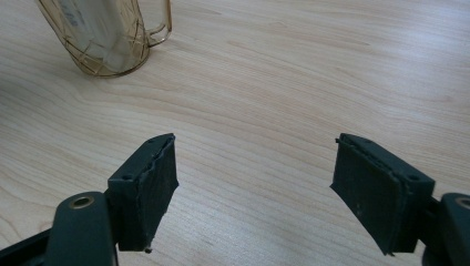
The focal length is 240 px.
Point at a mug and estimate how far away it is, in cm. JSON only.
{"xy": [111, 44], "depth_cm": 19.4}
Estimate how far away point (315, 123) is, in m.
0.19
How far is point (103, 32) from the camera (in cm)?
18.6
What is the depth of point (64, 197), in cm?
15.3
